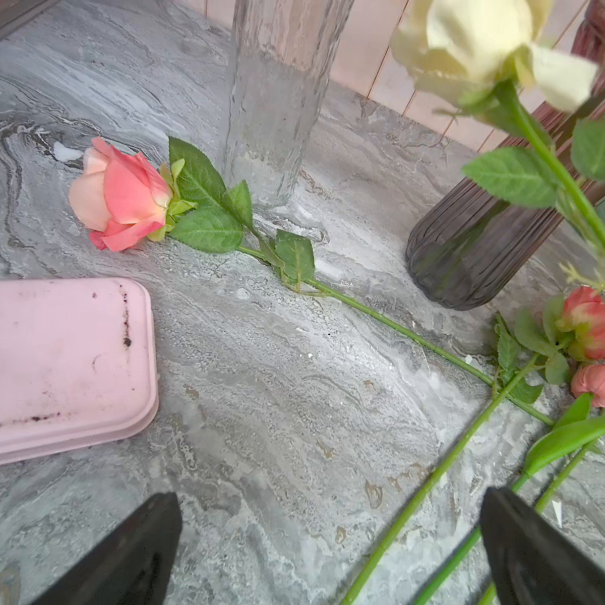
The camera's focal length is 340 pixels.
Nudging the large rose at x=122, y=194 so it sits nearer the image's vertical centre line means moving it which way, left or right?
Right

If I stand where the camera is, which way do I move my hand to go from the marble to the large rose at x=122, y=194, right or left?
Left

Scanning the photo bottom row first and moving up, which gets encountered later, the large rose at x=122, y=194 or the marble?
The large rose

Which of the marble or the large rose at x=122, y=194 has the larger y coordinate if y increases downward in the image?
The marble

